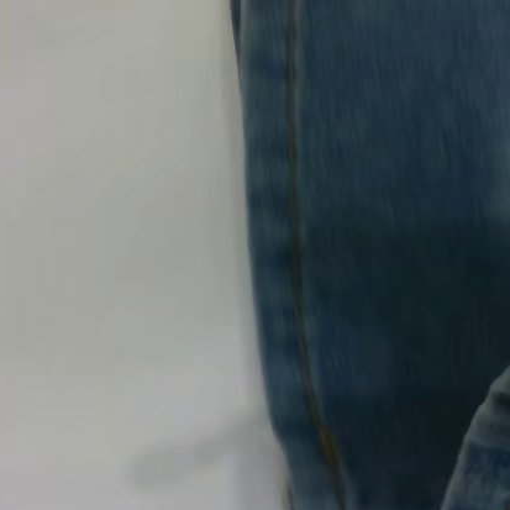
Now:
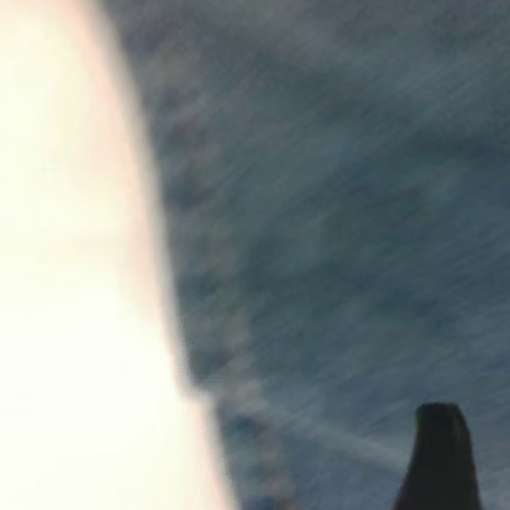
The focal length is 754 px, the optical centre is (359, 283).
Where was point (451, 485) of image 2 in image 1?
on the gripper
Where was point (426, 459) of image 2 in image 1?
on the gripper
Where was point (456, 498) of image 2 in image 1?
on the gripper
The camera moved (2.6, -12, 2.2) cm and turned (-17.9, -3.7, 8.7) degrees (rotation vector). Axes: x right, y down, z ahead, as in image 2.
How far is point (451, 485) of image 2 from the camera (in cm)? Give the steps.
In image 1: it moves with the camera, so can't triangulate
Depth ≈ 9.9 cm
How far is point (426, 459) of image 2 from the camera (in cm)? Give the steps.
In image 1: it moves with the camera, so can't triangulate
Depth ≈ 10.5 cm
